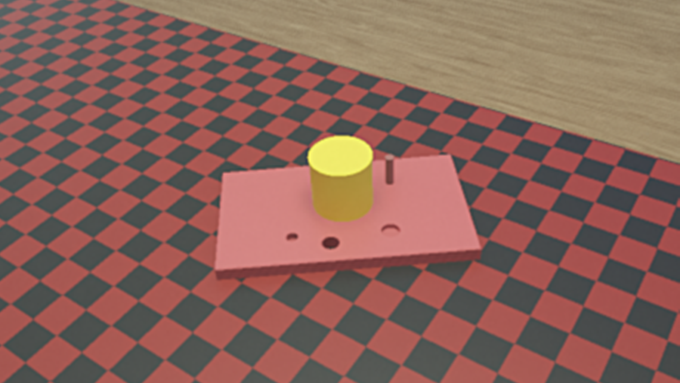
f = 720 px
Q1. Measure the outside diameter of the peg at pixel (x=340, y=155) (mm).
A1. 39

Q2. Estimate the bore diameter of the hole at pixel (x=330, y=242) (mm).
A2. 11

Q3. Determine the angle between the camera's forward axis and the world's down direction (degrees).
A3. 49

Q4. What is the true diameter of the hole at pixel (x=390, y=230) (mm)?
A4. 12

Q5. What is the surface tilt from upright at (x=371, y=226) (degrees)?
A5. 90

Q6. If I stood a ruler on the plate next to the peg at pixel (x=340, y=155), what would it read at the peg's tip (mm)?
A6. 37

